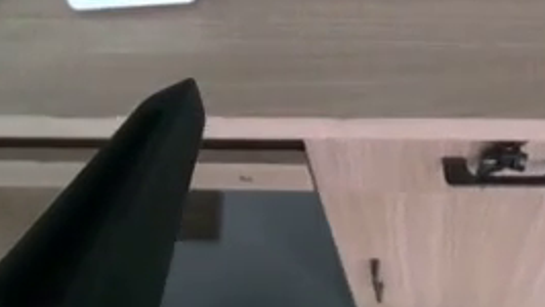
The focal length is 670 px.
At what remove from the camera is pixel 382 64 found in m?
0.463

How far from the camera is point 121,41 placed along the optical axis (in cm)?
51.6

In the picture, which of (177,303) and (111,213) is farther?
(177,303)

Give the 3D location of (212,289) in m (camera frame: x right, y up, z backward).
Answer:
(-0.100, -0.232, -1.181)

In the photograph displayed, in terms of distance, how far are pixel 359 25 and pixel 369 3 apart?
0.023 meters

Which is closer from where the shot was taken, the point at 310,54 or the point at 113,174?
the point at 113,174

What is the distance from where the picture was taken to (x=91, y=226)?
0.301 ft

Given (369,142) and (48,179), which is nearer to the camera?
(369,142)

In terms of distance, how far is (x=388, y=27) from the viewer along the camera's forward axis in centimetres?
47.8

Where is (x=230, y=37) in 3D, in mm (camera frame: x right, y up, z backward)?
(-30, 85, -499)

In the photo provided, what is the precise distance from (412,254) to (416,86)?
1.022 feet

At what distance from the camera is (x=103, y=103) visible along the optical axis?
0.489m

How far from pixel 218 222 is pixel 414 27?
32.23 inches

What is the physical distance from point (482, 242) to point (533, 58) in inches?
10.76

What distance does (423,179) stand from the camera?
544mm

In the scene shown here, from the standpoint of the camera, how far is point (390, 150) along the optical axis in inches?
19.84

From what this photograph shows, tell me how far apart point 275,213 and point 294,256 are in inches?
3.55

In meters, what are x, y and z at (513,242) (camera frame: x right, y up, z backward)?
(0.244, -0.093, -0.655)

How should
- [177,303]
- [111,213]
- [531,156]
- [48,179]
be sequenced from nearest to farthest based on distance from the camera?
[111,213], [531,156], [48,179], [177,303]

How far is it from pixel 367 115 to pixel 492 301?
1.649ft

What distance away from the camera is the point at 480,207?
23.09 inches

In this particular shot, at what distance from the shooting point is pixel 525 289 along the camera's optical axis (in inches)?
30.92

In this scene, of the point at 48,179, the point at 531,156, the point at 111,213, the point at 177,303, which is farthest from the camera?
the point at 177,303
